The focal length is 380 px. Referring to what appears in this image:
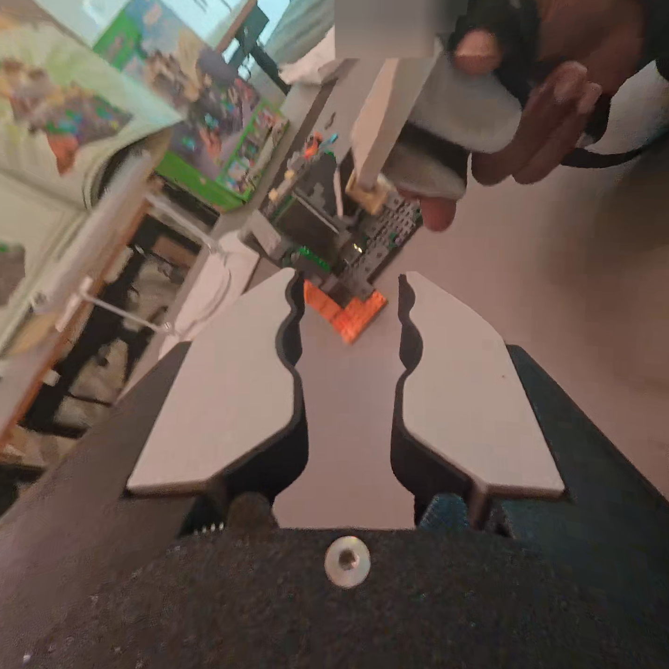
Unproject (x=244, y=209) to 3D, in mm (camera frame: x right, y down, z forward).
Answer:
(-148, -213, 621)

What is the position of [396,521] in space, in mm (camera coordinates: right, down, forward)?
(37, 107, 229)

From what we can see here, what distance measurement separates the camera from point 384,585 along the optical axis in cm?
5.0

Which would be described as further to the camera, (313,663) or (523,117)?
(523,117)

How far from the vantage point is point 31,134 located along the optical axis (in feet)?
1.24

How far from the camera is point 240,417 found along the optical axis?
7.6 centimetres

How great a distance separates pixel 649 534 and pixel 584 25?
0.681 feet

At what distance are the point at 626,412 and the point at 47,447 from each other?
4009 millimetres

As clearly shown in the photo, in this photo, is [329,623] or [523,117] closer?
[329,623]

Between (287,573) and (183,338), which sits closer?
(287,573)

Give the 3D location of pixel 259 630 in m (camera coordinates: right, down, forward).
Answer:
(-0.008, 0.033, 0.047)

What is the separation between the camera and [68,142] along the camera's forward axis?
38.0cm

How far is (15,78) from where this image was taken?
385 mm

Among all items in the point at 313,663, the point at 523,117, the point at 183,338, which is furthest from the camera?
the point at 183,338

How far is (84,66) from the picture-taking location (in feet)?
1.38

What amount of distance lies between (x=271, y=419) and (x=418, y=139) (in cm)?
14.6

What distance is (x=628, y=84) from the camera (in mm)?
231

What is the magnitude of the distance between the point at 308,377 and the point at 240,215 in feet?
1.32

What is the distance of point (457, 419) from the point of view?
7.4 cm

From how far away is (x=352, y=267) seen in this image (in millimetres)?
348

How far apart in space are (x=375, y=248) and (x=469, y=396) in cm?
27.4

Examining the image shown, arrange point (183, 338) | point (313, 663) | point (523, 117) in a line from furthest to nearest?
point (183, 338) → point (523, 117) → point (313, 663)
